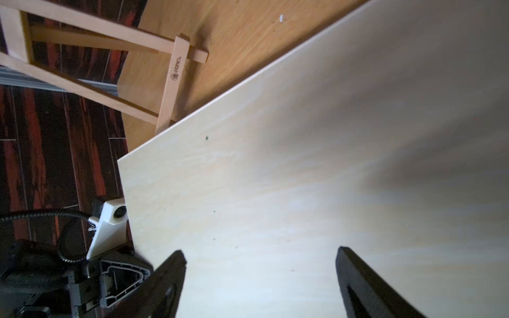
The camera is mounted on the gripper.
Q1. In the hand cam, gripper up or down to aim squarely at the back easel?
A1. up

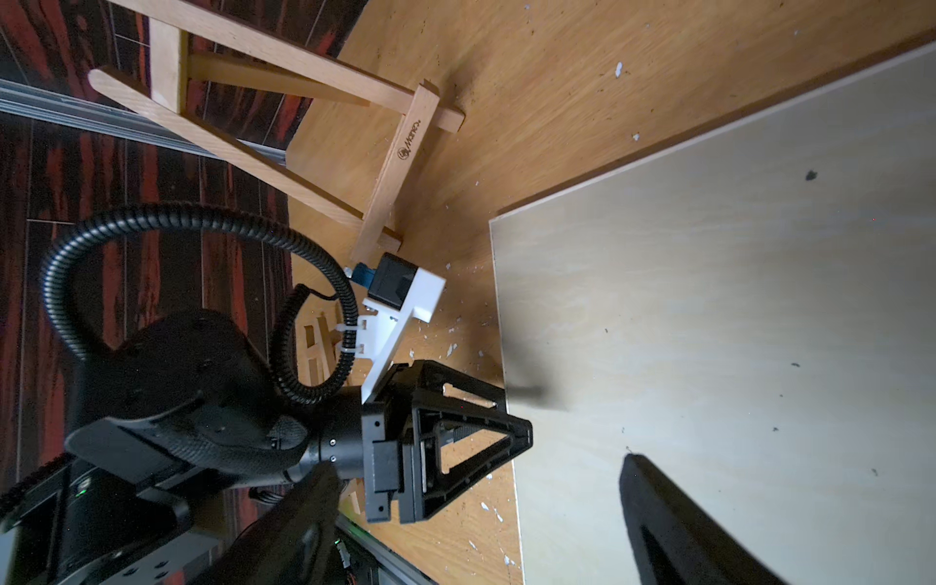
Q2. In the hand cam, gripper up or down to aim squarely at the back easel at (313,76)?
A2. up

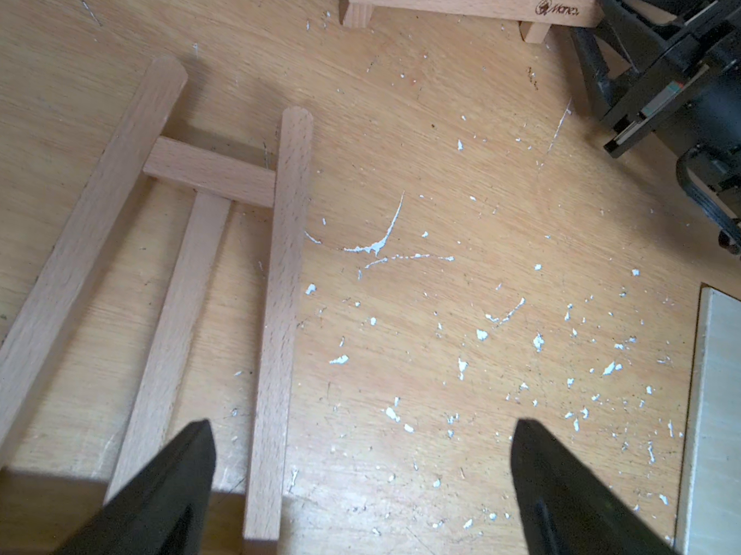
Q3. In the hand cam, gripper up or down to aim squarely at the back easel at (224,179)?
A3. up

